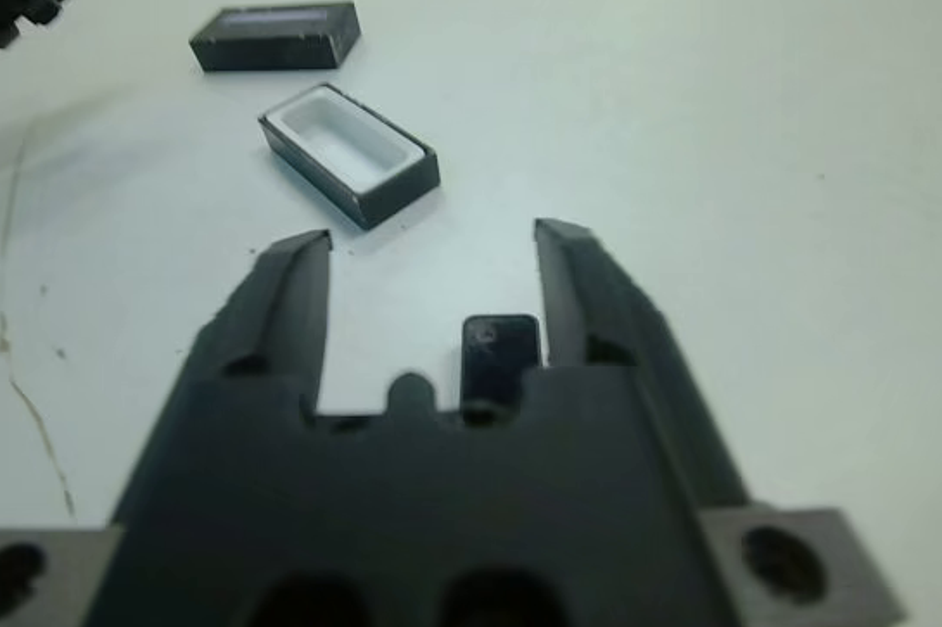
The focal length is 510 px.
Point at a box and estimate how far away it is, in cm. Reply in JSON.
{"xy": [358, 158], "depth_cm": 28.8}
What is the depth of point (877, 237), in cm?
21.4
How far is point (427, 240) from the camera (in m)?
0.245
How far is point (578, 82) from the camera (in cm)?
32.2
